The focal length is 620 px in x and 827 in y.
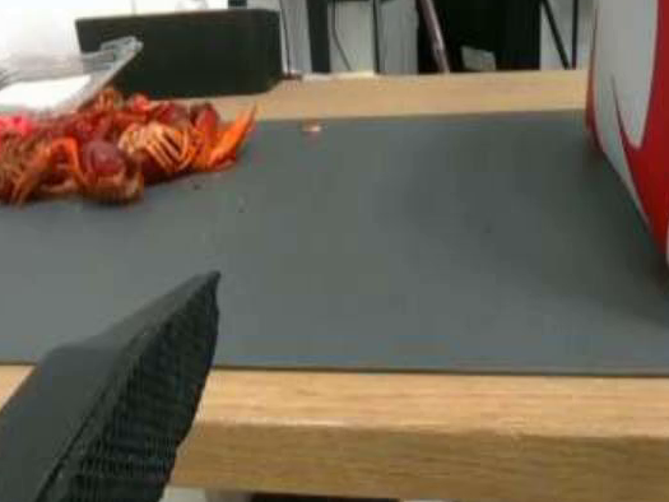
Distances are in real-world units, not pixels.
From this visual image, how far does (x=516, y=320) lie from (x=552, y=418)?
0.06 meters

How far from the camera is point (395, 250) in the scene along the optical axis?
0.31 metres

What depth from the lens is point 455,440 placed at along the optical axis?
0.615 ft

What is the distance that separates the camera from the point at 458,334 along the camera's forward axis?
0.23m

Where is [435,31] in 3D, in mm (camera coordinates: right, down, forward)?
(444, -714, 2645)

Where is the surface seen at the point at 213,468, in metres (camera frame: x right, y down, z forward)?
(-0.040, 0.056, 0.218)

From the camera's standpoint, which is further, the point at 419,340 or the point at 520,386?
the point at 419,340

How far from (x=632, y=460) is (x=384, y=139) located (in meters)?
0.38

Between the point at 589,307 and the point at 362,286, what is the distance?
101mm

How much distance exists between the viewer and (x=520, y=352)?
0.705ft

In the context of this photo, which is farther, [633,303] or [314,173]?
[314,173]

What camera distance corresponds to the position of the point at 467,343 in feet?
0.74

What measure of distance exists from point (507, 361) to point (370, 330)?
0.06 metres

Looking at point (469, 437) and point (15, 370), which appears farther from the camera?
point (15, 370)

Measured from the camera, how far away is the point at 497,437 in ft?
0.60

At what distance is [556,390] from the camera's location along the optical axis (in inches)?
7.64

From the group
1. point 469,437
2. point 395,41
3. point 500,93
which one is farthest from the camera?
point 395,41

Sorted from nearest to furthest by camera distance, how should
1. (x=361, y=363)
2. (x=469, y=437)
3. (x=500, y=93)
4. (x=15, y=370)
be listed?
(x=469, y=437)
(x=361, y=363)
(x=15, y=370)
(x=500, y=93)

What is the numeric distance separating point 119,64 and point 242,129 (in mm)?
180

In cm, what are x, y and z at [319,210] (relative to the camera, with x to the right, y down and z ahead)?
(-0.8, -1.8, 38.3)

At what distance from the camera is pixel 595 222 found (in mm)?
310

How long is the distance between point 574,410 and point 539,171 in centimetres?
23.9

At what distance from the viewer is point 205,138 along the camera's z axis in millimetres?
513
